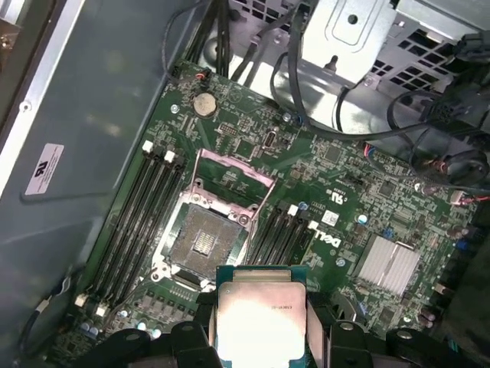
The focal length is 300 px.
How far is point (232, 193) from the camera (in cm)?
27.7
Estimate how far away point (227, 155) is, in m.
0.28
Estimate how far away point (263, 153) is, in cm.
27.5
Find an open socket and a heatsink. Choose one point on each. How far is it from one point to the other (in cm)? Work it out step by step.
Open socket: pixel (204, 240), depth ≈ 27.4 cm
Heatsink: pixel (388, 264), depth ≈ 26.9 cm
Difference in the image plane ≈ 16.6 cm
Depth difference = 27.4 - 26.9 = 0.5 cm
Total distance = √(difference in the image plane² + depth difference²) = √(16.6² + 0.5²) = 16.6 cm
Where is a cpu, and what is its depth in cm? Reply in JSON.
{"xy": [260, 316], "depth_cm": 14.2}
